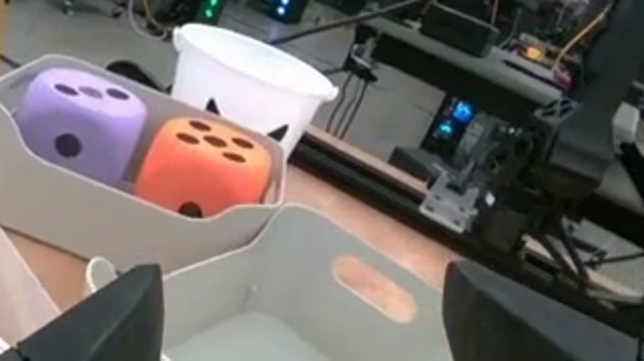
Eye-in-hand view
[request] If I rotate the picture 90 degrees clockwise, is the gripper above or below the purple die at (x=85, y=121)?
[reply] below
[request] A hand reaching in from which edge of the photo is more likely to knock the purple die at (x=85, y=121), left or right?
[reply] left
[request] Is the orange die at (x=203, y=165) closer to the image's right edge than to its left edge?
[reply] no
